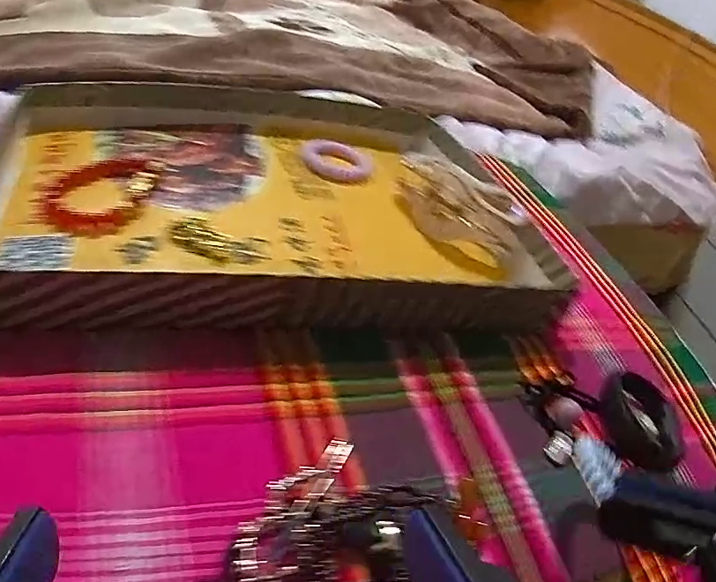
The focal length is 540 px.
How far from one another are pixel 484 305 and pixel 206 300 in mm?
138

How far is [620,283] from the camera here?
15.97 inches

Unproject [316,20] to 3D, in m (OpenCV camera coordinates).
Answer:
(-0.063, -0.625, 1.142)

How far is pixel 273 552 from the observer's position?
0.510 ft

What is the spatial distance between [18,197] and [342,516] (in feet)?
0.817

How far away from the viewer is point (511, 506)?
0.674ft

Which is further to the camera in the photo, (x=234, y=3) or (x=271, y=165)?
(x=234, y=3)

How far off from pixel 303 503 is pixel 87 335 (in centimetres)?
11.5

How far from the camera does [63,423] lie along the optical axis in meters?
0.170

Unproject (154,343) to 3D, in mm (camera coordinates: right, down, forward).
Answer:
(-84, 21, 214)

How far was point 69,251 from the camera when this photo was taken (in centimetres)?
23.9

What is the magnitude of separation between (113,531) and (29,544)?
72mm

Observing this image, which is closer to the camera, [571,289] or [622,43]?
[571,289]

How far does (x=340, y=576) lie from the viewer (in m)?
0.161

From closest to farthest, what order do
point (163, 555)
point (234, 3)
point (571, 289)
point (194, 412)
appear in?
point (163, 555)
point (194, 412)
point (571, 289)
point (234, 3)

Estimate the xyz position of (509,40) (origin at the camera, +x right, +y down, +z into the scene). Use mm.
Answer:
(467, -725, 1417)

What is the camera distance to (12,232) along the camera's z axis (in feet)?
0.786

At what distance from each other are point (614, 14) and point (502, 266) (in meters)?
1.701

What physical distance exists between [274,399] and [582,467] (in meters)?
0.126

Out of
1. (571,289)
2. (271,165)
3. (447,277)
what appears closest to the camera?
(571,289)

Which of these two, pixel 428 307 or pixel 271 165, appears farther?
pixel 271 165

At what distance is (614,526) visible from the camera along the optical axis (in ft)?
0.544

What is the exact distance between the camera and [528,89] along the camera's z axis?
1.119 metres
